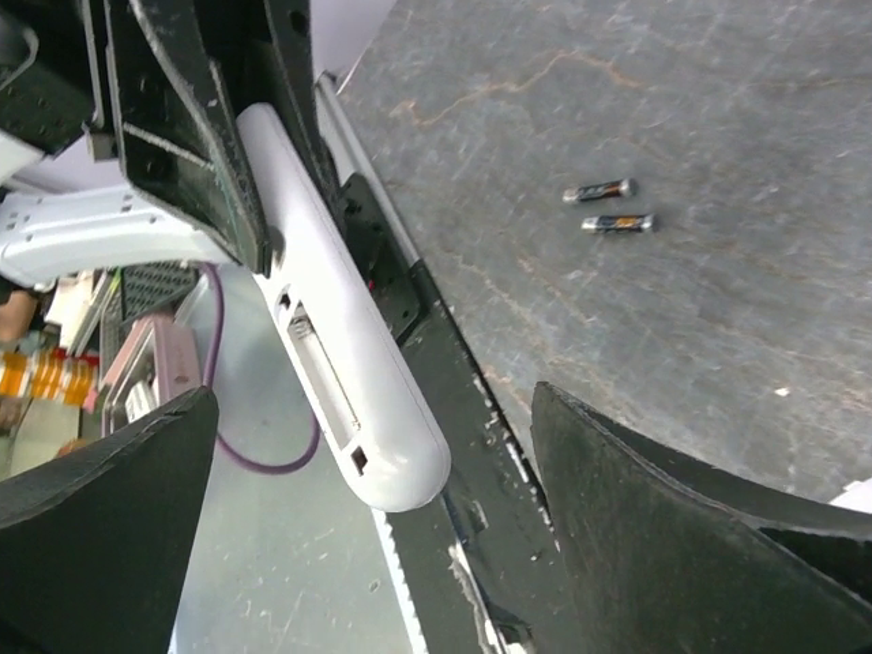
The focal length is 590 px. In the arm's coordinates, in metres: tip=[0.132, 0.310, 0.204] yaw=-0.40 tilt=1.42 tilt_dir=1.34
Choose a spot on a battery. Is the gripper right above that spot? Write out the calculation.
Battery: at (615, 190)
Where the gripper would land: (400, 404)
Error right in the image ≈ -0.003 m
Error up in the image ≈ 0.166 m
Image right, in the arm's axes = (cos(yaw), sin(yaw)) = (cos(-0.40), sin(-0.40)) = (0.921, -0.389)
Image up, in the arm's axes = (-sin(yaw), cos(yaw)) = (0.389, 0.921)
Move = error right × image right + error up × image up = -0.003 × (0.921, -0.389) + 0.166 × (0.389, 0.921) = (0.062, 0.154) m
Goal = tip + move = (0.132, 0.310) + (0.062, 0.154) = (0.194, 0.464) m
Distance to move = √(0.062² + 0.154²) = 0.166 m
Lined up (within 0.02 m)? 0.166 ≥ 0.02, so no
